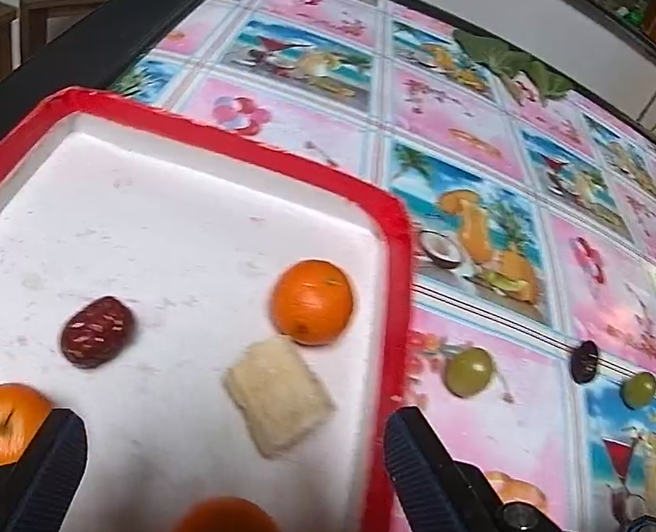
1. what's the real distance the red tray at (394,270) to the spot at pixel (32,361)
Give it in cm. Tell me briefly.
Estimated: 17.7 centimetres.
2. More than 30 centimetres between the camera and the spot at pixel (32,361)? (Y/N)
N
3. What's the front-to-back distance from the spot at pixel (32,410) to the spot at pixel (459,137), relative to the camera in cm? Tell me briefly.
Roughly 28.6 centimetres.
